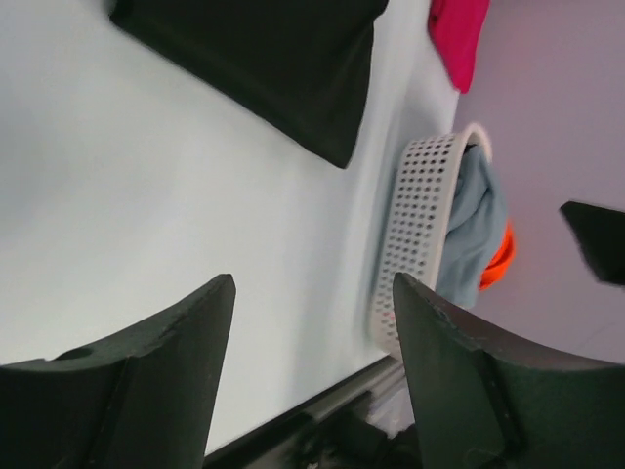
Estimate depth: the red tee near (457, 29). About 0.572 m
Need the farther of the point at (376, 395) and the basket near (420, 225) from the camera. The point at (376, 395)
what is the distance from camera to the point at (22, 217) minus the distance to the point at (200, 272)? About -0.093 m
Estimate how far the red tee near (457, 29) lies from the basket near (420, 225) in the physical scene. About 0.326 m
